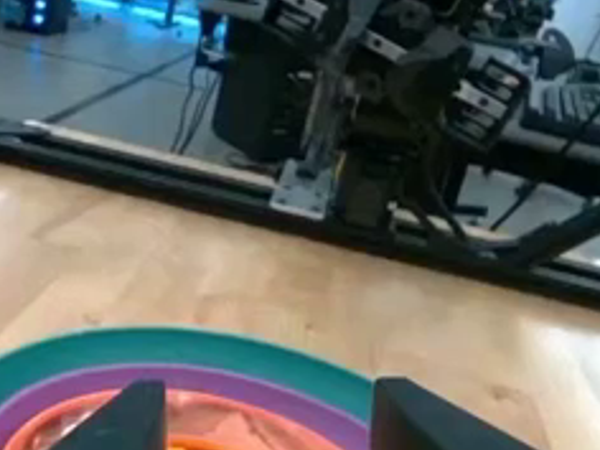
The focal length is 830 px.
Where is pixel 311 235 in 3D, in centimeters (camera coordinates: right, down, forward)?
(0.8, 1.0, 77.2)

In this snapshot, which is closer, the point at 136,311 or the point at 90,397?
the point at 90,397

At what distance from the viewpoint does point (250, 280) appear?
636mm

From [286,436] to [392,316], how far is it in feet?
0.914

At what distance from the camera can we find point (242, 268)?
2.169 ft

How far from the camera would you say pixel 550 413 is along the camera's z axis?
0.546 meters

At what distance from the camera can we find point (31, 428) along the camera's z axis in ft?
1.040

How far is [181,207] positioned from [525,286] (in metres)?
0.321

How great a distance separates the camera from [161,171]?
0.819 m

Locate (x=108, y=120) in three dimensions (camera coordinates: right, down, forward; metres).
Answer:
(-1.007, -0.543, 4.253)

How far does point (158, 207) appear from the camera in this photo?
0.753 meters

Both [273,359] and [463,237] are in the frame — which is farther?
[463,237]

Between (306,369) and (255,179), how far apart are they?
0.447 meters

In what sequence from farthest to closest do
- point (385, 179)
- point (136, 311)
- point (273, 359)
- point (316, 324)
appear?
point (385, 179)
point (316, 324)
point (136, 311)
point (273, 359)

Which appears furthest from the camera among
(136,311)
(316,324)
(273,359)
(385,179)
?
(385,179)

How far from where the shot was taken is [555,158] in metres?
1.156

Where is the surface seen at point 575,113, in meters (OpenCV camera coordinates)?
(0.388, -0.157, 1.253)

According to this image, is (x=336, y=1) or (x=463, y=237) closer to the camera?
(x=336, y=1)

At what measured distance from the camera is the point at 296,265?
690 mm

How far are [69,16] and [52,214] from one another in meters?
5.215

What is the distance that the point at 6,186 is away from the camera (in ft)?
2.315

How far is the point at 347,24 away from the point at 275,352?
25.7cm

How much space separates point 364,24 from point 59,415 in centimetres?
37.1
